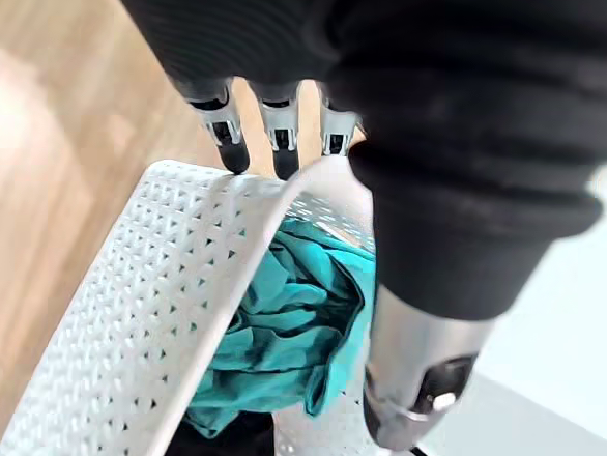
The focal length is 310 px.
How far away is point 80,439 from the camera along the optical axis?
0.407 feet

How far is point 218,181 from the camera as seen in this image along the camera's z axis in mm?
141

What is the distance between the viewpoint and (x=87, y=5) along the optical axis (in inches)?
5.44

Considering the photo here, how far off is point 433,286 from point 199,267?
0.09 metres

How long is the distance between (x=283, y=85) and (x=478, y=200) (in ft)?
0.18

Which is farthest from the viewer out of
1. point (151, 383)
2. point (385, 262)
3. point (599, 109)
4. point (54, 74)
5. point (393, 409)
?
point (54, 74)

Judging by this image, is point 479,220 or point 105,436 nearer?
point 479,220

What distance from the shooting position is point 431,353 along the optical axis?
0.07 metres

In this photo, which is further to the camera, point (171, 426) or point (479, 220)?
point (171, 426)

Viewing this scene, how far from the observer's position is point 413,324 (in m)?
0.07

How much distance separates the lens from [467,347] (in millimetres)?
71

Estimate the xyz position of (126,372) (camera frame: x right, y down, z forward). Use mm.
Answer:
(-70, 57, 125)

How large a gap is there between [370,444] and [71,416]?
0.20 meters

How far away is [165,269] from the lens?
140 millimetres

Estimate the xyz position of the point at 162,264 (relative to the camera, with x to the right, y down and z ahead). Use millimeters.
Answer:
(-64, 17, 143)

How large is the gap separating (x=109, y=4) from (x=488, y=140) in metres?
0.17

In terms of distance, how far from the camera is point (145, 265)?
5.98 inches

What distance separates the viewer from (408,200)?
0.176 feet

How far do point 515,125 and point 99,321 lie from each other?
0.18 m

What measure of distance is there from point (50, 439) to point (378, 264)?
0.541 ft

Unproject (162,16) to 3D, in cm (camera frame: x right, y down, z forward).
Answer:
(-2.9, -4.4, 6.8)

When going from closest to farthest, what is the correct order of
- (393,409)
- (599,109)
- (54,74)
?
(599,109), (393,409), (54,74)
